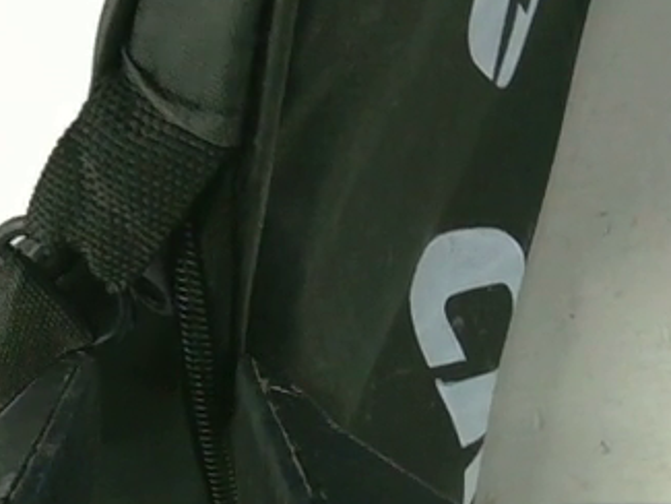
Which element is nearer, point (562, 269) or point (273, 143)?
point (273, 143)

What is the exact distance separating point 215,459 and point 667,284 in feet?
0.568

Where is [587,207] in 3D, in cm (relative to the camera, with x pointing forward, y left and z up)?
(29.1, -7.5, 1.4)

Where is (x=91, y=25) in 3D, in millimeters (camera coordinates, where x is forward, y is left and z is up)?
(439, 123, 114)

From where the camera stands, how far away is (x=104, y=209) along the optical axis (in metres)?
0.130

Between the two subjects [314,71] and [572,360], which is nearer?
[314,71]

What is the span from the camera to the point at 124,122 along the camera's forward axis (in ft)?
0.419

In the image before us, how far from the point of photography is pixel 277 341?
150mm

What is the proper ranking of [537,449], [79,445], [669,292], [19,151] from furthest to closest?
[19,151] → [537,449] → [669,292] → [79,445]

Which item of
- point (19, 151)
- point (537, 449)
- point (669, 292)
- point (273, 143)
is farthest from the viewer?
point (19, 151)

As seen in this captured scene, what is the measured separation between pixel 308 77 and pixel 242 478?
63mm

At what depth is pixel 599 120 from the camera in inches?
11.39

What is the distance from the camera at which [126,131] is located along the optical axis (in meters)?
0.128

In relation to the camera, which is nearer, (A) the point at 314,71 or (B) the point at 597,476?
(A) the point at 314,71

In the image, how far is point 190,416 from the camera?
0.146m

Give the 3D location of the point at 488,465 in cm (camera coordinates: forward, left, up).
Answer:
(30.9, -4.9, -7.1)

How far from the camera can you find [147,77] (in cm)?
12.7

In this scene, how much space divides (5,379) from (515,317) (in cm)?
19.7

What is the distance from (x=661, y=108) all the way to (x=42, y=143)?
0.312 m

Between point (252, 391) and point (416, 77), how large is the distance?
0.075 meters

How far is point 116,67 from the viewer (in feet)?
0.419

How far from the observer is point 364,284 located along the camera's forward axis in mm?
172

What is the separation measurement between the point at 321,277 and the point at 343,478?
68 millimetres
